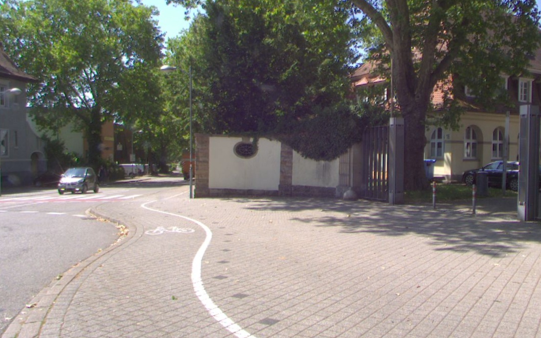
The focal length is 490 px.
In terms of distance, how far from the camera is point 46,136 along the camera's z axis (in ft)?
155

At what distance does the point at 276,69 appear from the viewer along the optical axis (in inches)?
902

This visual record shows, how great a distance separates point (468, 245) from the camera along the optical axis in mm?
9055

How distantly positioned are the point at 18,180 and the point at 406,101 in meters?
34.4

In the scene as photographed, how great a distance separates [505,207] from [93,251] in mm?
13562

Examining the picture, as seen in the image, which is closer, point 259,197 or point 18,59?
point 259,197

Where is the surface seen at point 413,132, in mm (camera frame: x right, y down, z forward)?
(6155, -1509, 20797)

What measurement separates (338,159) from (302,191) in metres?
2.34

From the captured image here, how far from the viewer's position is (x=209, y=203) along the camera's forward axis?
19050 millimetres

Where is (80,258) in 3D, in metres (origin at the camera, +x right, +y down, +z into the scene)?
(-3.10, 1.42, 8.45)

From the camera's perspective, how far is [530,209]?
1273 centimetres

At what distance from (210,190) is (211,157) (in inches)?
57.4

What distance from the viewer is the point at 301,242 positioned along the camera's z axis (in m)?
9.25

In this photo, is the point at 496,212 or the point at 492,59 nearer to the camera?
the point at 496,212

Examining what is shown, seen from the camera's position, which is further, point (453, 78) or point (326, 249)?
point (453, 78)

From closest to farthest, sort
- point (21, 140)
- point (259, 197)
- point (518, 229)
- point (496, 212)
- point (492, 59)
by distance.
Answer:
point (518, 229) < point (496, 212) < point (492, 59) < point (259, 197) < point (21, 140)

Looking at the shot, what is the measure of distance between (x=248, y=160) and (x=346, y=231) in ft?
39.8

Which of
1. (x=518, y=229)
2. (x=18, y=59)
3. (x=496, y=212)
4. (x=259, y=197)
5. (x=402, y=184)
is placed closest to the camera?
(x=518, y=229)

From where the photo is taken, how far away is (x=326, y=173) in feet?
67.7

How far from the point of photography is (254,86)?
2278 centimetres

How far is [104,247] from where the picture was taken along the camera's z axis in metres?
9.63

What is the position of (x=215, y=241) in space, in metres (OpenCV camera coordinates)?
(-1.03, 1.33, 9.59)

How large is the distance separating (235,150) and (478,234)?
13.8 m
